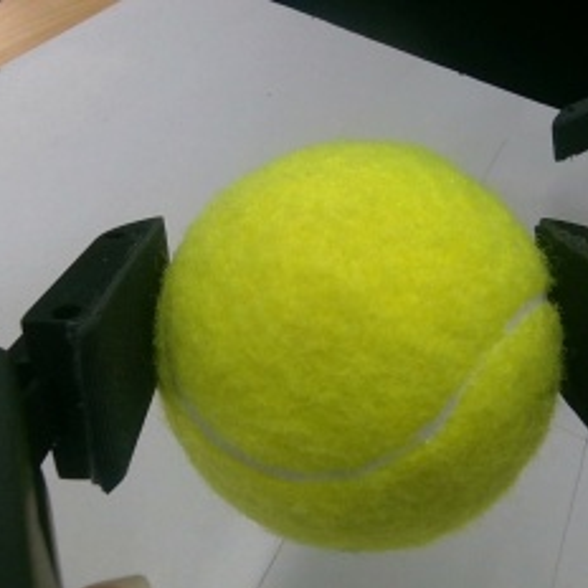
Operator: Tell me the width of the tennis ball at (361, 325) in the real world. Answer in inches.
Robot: 2.6 in
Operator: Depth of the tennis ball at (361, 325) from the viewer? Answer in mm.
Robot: 78 mm
